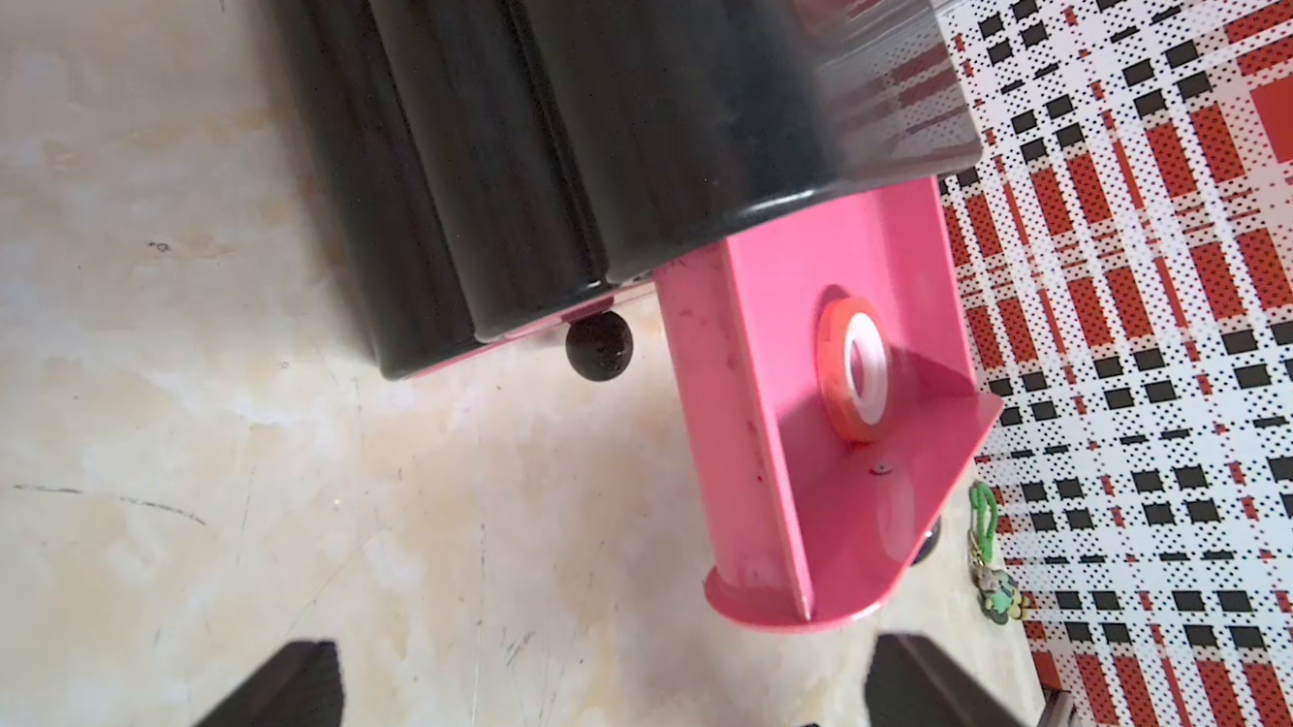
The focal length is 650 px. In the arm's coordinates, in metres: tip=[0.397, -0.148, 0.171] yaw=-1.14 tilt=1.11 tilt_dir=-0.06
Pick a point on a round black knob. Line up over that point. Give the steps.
Round black knob: pixel (596, 334)
Where the gripper would land: (247, 652)
Error right in the image ≈ 0.108 m
Error up in the image ≈ 0.115 m
Image right, in the arm's axes = (cos(yaw), sin(yaw)) = (cos(-1.14), sin(-1.14)) = (0.418, -0.909)
Image up, in the arm's axes = (-sin(yaw), cos(yaw)) = (0.909, 0.418)
Move = error right × image right + error up × image up = 0.108 × (0.418, -0.909) + 0.115 × (0.909, 0.418) = (0.150, -0.050) m
Goal = tip + move = (0.397, -0.148) + (0.150, -0.050) = (0.547, -0.198) m
Distance to move = √(0.150² + (-0.050)²) = 0.158 m
Lined up already (within 0.02 m)? 0.158 ≥ 0.02, so no
